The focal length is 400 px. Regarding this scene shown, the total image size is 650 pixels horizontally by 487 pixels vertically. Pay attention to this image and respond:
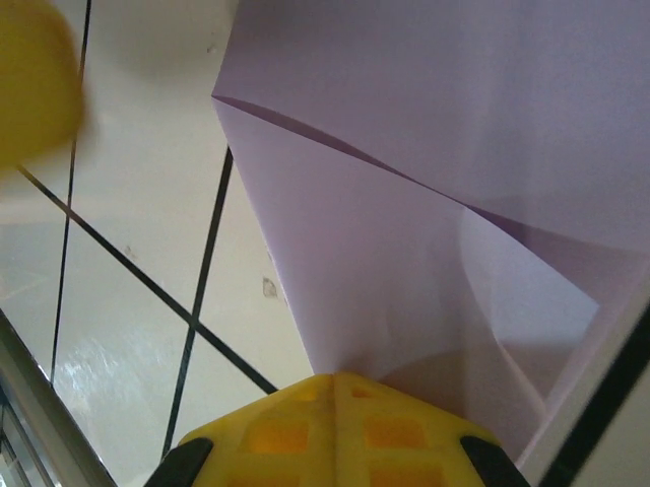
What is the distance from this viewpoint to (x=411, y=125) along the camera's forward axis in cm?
7.8

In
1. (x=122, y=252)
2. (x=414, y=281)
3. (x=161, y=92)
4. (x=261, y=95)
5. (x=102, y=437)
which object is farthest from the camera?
(x=102, y=437)

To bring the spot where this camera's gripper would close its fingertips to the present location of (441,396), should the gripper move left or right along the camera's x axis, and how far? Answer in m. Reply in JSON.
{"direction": "right", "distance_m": 0.021}

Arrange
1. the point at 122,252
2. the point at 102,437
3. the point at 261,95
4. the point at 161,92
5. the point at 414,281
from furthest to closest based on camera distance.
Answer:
1. the point at 102,437
2. the point at 122,252
3. the point at 161,92
4. the point at 261,95
5. the point at 414,281

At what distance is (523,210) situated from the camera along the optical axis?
0.221 ft

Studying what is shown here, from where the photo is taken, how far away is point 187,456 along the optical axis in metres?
0.060

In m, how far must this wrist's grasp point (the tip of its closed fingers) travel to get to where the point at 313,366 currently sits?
0.009

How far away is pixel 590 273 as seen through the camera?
0.207 feet

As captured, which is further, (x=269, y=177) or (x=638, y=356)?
(x=269, y=177)

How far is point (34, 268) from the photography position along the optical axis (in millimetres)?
215

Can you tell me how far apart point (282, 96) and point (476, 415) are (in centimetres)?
8.2

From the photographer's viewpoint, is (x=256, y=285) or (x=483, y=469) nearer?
(x=483, y=469)

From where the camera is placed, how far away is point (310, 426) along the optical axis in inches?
2.66

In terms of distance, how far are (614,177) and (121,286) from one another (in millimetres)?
160

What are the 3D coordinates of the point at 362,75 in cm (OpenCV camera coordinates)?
(0.8, -3.6, 8.4)

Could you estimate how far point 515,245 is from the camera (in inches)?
2.69

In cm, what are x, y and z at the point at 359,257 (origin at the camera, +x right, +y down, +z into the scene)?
(0.7, 0.2, 8.8)

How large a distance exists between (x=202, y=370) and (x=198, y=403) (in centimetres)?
1.2

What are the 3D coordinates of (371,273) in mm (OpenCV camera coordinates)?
(10, 6, 86)

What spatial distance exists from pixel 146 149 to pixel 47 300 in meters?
0.125

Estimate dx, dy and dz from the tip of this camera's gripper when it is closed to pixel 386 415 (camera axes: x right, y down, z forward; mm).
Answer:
(9, -5, -23)

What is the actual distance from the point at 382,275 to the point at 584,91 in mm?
47

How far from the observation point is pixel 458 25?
0.072 meters

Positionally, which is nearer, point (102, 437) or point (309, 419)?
point (309, 419)

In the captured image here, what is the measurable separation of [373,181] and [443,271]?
24mm

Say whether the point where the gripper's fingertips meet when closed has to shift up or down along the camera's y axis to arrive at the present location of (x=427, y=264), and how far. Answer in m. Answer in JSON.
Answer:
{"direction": "up", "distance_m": 0.031}

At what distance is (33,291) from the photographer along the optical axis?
21.9cm
